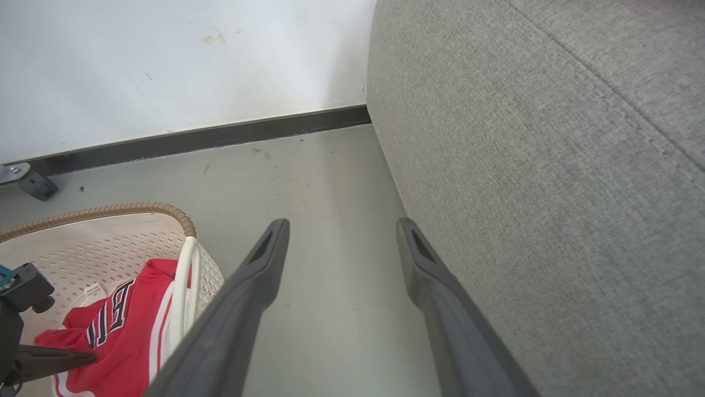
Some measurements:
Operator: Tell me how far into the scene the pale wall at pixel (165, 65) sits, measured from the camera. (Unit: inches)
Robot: The depth is 17.0 in.
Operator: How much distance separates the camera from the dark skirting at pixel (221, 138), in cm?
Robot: 56.2 cm, roughly.
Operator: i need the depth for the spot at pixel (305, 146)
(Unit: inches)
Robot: 22.4 in from the camera.
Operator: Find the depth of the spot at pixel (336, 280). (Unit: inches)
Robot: Estimated at 16.6 in.
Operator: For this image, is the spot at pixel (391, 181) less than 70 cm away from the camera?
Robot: yes
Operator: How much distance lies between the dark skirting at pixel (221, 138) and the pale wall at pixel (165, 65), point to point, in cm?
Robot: Best guess: 15.9 cm.
